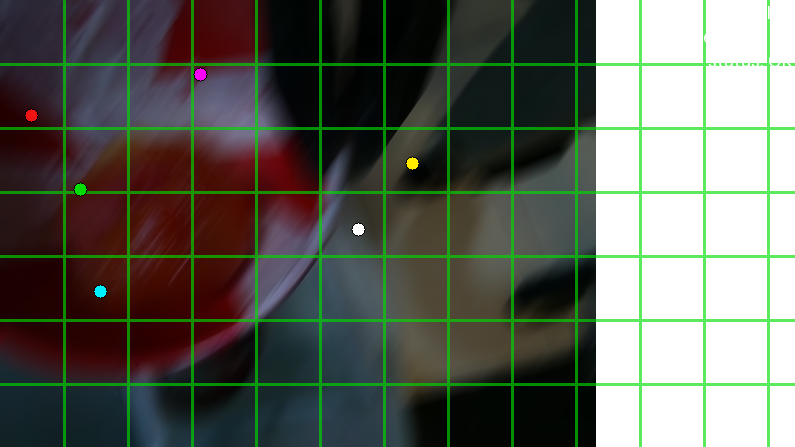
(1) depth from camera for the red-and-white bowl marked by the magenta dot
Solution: 5.9 inches.
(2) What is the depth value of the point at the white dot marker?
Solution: 26.9 inches.
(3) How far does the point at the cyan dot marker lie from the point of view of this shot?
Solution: 4.9 inches.
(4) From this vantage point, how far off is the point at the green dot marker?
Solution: 5.2 inches.
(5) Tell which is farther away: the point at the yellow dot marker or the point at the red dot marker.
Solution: The point at the yellow dot marker.
